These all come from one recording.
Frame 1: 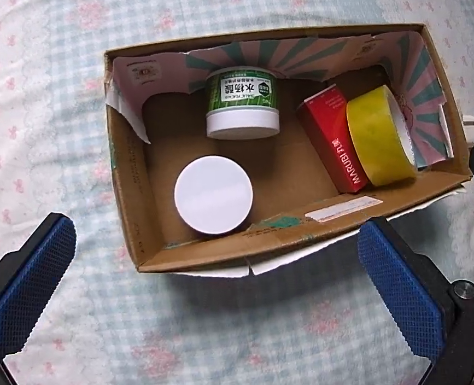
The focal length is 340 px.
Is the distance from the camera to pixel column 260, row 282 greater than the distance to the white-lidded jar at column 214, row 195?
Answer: Yes.
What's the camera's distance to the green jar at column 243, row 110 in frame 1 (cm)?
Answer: Close to 27.9 centimetres.
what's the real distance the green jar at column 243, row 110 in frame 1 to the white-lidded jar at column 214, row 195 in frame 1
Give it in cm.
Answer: roughly 7.7 centimetres
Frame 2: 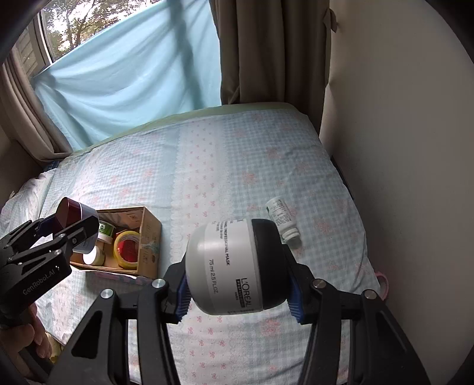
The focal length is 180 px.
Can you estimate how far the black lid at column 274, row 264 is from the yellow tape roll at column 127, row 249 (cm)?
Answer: Around 47.4 centimetres, point to point.
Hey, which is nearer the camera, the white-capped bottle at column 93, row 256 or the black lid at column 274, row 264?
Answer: The closer one is the black lid.
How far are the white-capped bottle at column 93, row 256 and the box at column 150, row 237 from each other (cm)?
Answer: About 22.7 centimetres apart.
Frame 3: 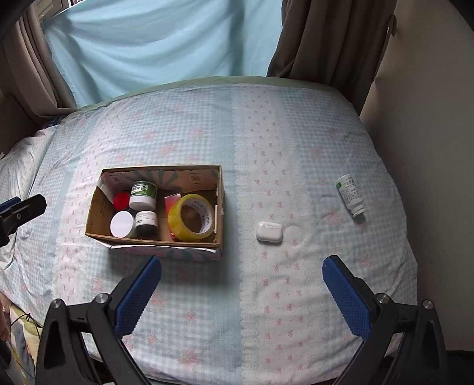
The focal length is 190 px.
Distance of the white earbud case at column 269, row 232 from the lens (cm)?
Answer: The camera is 41.0 centimetres from the white earbud case at column 269, row 232.
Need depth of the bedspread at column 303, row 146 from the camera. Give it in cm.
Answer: Around 53.5 centimetres.
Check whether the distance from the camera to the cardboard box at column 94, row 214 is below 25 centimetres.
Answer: No.
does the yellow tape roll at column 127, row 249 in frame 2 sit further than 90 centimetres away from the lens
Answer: No.
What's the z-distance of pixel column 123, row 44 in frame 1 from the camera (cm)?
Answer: I'd estimate 33.1 centimetres.
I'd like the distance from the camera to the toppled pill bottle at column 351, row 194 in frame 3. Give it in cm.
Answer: That's 41.7 centimetres.
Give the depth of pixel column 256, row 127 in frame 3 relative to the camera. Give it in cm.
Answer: Its depth is about 57.0 centimetres.
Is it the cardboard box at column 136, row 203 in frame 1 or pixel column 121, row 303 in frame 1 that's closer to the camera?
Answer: The cardboard box at column 136, row 203 in frame 1, by the look of it.
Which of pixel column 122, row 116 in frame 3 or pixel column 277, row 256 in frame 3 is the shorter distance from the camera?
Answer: pixel column 277, row 256 in frame 3
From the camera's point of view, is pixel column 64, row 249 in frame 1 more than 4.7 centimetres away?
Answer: Yes.
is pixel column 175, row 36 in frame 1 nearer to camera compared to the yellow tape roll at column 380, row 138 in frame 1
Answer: No.
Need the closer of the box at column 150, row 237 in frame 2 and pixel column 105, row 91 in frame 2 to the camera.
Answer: The box at column 150, row 237 in frame 2 sits closer.
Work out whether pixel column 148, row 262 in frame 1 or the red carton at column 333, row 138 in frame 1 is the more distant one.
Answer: The red carton at column 333, row 138 in frame 1.
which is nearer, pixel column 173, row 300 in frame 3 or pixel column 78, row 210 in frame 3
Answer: Pixel column 173, row 300 in frame 3.
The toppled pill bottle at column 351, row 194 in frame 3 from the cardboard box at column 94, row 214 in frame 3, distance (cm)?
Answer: approx 63.0 centimetres
